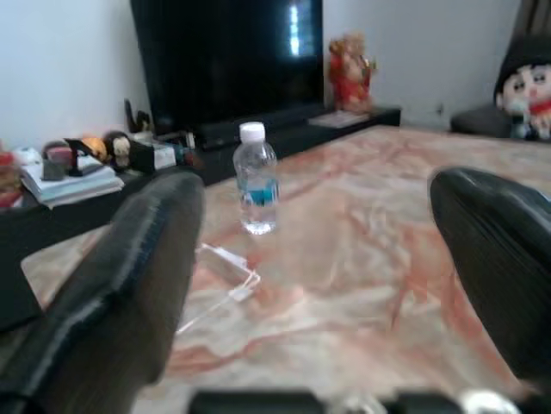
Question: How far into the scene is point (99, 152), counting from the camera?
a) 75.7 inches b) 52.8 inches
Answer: b

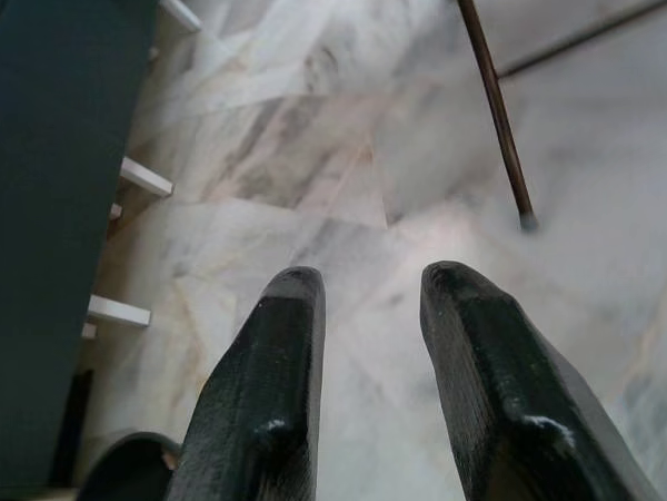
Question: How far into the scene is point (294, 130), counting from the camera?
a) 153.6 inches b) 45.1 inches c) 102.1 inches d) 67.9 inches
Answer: b

